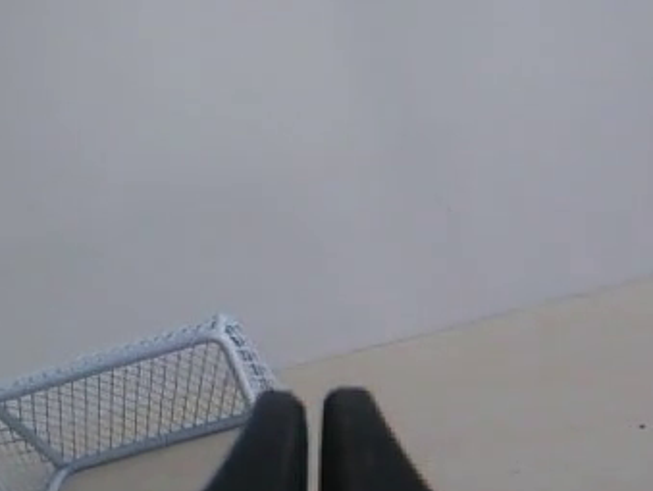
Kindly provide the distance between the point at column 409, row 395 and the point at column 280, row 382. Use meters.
0.125 m
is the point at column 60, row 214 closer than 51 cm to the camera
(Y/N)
N
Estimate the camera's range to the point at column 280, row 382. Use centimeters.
78.2 cm
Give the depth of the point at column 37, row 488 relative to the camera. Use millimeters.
760 mm
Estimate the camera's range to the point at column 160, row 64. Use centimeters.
69.6 cm
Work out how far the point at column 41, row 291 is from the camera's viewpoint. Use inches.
30.9 in
